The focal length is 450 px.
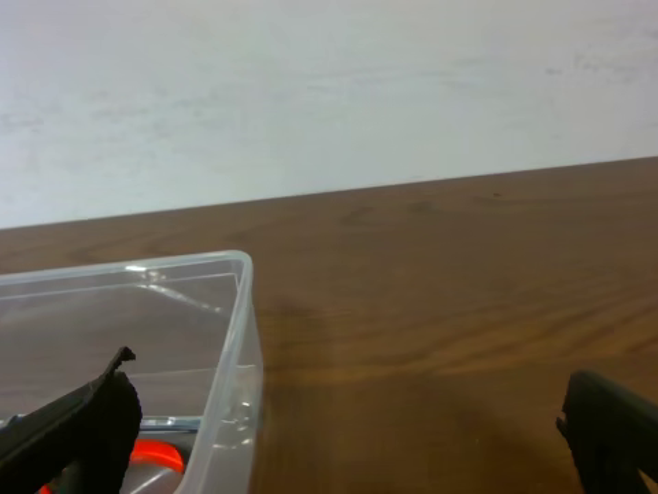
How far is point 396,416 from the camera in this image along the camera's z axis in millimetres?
293

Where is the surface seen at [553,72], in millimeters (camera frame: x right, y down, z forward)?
(277, -216, 534)

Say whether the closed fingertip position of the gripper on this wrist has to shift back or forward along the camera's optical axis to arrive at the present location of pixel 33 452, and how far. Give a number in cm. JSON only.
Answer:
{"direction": "back", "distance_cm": 2.5}

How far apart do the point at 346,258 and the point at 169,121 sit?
29.3 centimetres

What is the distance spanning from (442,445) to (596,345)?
0.147 metres

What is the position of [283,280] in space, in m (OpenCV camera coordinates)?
(-0.045, 0.033, 0.447)

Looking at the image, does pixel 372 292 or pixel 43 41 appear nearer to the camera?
pixel 372 292

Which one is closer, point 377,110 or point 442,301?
point 442,301

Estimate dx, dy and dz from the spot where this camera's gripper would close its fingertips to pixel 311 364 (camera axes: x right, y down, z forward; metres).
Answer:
(-0.017, 0.056, 0.249)

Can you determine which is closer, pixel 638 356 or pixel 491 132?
pixel 638 356

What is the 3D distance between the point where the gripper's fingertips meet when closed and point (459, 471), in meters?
0.200

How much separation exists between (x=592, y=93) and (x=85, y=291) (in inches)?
23.63

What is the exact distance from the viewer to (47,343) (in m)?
0.341

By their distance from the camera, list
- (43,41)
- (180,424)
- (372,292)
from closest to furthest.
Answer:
(180,424) < (372,292) < (43,41)

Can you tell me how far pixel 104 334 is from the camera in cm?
33.6

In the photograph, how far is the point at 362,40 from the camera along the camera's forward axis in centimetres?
51.6

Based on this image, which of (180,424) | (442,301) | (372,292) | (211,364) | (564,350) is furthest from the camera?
(372,292)

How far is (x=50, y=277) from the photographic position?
30.9cm

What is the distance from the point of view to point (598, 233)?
448mm

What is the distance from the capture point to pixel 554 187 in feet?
1.806

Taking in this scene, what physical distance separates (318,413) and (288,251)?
0.729 ft

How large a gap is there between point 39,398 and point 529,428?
14.05 inches

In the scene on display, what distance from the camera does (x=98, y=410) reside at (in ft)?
0.279

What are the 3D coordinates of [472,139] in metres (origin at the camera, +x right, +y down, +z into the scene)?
(0.189, -0.142, 0.579)

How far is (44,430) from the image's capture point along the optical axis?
72mm

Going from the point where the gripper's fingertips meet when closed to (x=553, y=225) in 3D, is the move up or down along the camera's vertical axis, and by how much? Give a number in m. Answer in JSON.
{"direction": "up", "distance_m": 0.058}

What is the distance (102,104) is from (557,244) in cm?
55.0
